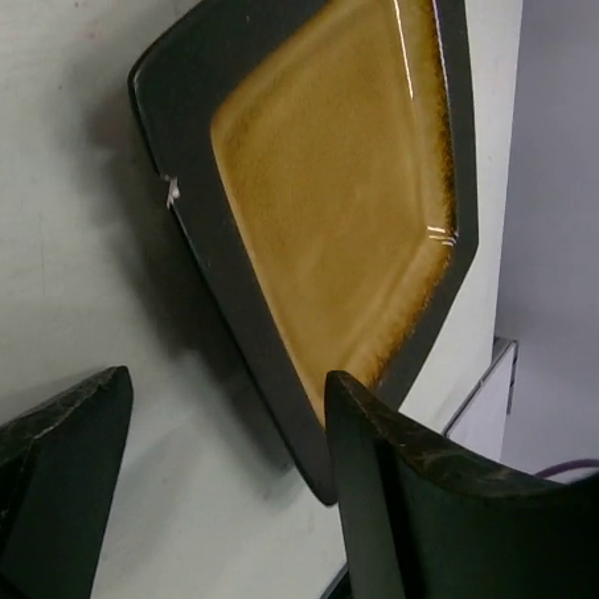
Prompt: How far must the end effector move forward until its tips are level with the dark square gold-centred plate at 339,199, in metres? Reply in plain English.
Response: Estimated 0.10 m.

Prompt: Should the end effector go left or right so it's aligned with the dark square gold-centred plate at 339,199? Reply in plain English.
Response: Looks like right.

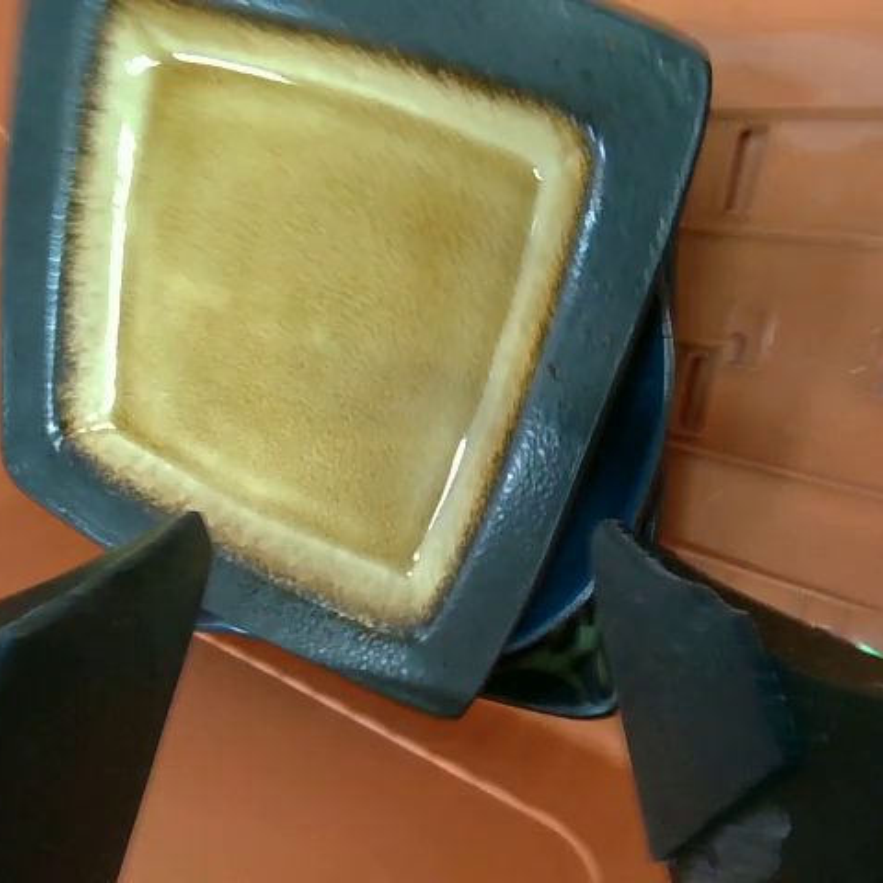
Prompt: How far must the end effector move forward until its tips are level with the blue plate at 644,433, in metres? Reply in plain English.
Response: Estimated 0.04 m.

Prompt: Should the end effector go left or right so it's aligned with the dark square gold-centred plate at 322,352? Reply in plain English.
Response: Looks like left.

